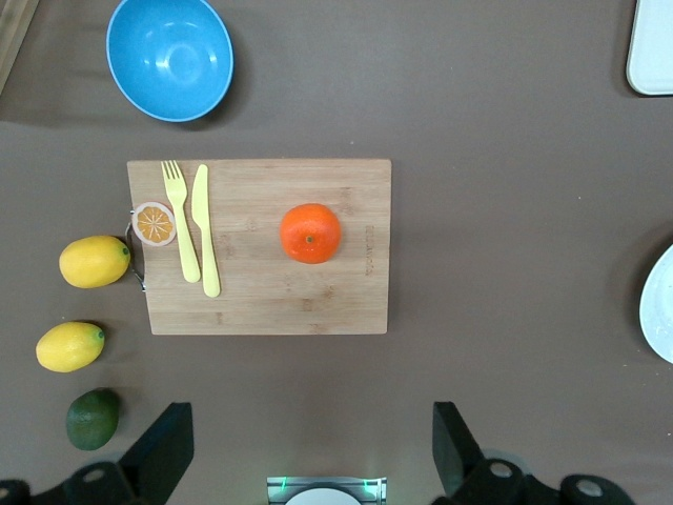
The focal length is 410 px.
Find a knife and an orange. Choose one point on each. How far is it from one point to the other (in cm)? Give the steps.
Knife: pixel (200, 192), depth ≈ 51.0 cm
Orange: pixel (309, 226), depth ≈ 47.2 cm
Gap across the image ≈ 14.8 cm
Depth gap = 51.0 − 47.2 = 3.8 cm
Straight-line distance = √(gap across the image² + depth gap²) = √(14.8² + 3.8²) = 15.3 cm
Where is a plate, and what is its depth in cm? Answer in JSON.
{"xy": [657, 291], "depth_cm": 55.5}
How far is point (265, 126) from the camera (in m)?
0.51
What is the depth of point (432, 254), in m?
0.55
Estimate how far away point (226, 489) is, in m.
0.66
